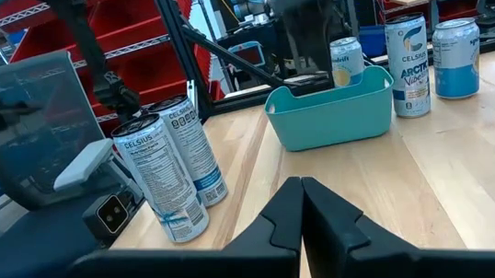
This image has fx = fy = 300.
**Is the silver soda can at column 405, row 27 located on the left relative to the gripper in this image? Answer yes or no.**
No.

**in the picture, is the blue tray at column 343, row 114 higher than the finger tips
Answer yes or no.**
Yes.

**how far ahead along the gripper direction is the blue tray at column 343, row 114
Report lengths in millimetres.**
336

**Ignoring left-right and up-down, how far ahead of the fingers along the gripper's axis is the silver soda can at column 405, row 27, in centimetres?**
36.5

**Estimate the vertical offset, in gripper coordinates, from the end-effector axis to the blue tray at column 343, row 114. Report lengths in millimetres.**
down by 73

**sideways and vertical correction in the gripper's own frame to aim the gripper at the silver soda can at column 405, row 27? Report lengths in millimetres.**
right by 183, up by 52

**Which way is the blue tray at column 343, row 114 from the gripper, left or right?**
right

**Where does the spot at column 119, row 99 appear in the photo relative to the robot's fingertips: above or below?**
Above.

